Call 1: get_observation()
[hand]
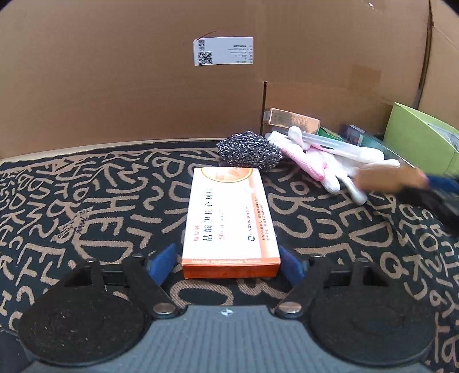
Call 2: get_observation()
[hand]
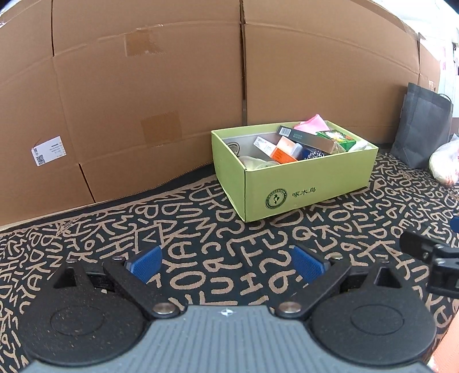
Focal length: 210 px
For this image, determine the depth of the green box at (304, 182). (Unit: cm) Approximately 29.7 centimeters
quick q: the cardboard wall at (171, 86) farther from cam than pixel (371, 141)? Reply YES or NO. NO
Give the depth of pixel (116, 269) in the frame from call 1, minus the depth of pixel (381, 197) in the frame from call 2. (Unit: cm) -25.4 centimeters
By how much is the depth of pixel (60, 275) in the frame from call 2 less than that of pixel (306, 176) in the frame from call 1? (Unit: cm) 17.8 centimeters
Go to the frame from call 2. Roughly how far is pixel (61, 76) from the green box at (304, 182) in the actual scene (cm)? Approximately 44.0 centimeters
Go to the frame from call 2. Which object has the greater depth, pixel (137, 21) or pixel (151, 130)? Pixel (151, 130)
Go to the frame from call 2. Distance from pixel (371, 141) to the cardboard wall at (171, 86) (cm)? Approximately 56.8 centimeters
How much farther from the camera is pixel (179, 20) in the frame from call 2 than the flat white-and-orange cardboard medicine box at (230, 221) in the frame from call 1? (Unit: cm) 11.0 centimeters
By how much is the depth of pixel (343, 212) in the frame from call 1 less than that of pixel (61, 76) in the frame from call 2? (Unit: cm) 4.1 centimeters
